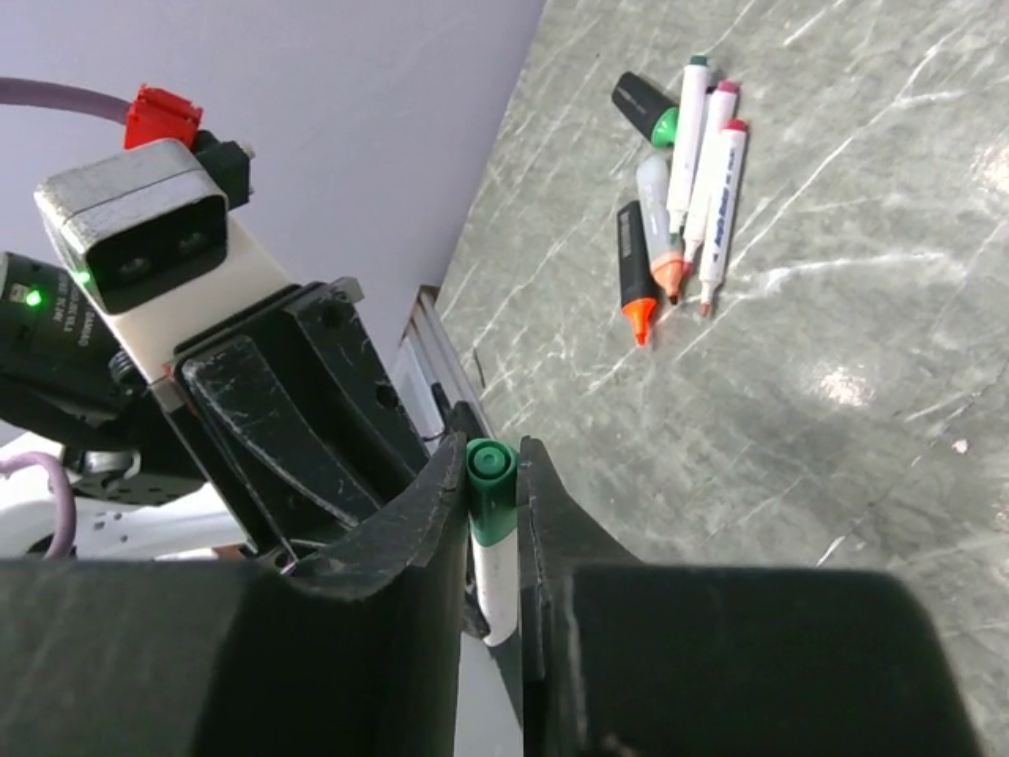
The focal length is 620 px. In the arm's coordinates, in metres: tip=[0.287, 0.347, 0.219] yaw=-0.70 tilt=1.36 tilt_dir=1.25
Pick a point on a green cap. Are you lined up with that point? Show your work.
Green cap: pixel (492, 461)
Where the gripper would land if it went straight down: (944, 487)
Offset right in the image ≈ 0.014 m (as if seen from straight overhead; perspective puts the point's pixel left of the landing spot)
Offset up in the image ≈ -0.004 m
Image right, in the arm's axes = (cos(yaw), sin(yaw)) = (cos(-0.70), sin(-0.70)) = (0.765, -0.644)
Image up, in the arm's axes = (-sin(yaw), cos(yaw)) = (0.644, 0.765)
Move = offset right × image right + offset up × image up = 0.014 × (0.765, -0.644) + (-0.004) × (0.644, 0.765) = (0.008, -0.012) m
Goal = tip + move = (0.287, 0.347) + (0.008, -0.012) = (0.295, 0.335) m
Length of the move = √(0.008² + (-0.012)²) = 0.014 m
Lined up (within 0.02 m)? 0.014 < 0.02, so yes
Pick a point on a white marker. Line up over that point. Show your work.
White marker: pixel (730, 150)
Where the gripper would land if it went straight down: (944, 487)
Offset right in the image ≈ -0.074 m
Offset up in the image ≈ 0.194 m
Image right, in the arm's axes = (cos(yaw), sin(yaw)) = (cos(-0.70), sin(-0.70)) = (0.765, -0.644)
Image up, in the arm's axes = (-sin(yaw), cos(yaw)) = (0.644, 0.765)
Move = offset right × image right + offset up × image up = -0.074 × (0.765, -0.644) + 0.194 × (0.644, 0.765) = (0.068, 0.196) m
Goal = tip + move = (0.287, 0.347) + (0.068, 0.196) = (0.355, 0.543) m
Length of the move = √(0.068² + 0.196²) = 0.207 m
Lined up before moving (within 0.02 m)? 0.207 ≥ 0.02, so no
